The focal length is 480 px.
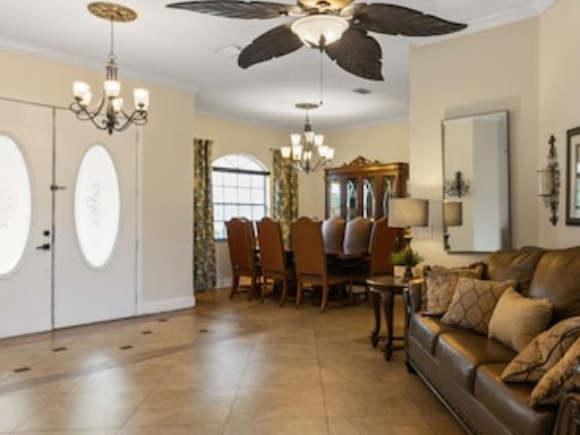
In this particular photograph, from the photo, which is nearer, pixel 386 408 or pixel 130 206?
pixel 386 408

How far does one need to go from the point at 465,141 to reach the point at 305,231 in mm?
2608

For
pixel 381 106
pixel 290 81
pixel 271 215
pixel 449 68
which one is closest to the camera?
pixel 449 68

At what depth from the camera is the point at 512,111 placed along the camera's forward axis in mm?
3952

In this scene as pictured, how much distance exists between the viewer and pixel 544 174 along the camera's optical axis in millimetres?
3585

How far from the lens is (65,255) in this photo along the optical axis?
18.2 ft

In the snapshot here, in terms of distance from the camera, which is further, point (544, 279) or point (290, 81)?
point (290, 81)

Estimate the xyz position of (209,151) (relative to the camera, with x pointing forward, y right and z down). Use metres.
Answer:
(8.15, -1.30, -1.11)

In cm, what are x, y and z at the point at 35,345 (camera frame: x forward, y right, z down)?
(488, -237, 121)

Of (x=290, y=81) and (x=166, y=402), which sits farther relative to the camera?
(x=290, y=81)

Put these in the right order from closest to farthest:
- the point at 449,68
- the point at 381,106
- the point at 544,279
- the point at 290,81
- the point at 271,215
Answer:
the point at 544,279
the point at 449,68
the point at 290,81
the point at 381,106
the point at 271,215

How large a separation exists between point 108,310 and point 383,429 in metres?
4.12

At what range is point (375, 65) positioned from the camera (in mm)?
2855

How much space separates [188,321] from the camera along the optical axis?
580cm

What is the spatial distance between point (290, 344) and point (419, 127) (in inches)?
98.1

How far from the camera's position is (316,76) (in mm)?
5920

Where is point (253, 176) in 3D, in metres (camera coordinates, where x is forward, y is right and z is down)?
(9.18, -0.65, -0.78)

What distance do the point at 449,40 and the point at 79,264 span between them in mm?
4621

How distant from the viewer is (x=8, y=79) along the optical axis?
17.1 feet

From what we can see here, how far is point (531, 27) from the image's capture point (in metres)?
3.80

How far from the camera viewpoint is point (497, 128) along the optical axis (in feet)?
13.1

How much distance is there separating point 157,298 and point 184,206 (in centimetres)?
123

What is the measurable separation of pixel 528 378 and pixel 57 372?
355 cm
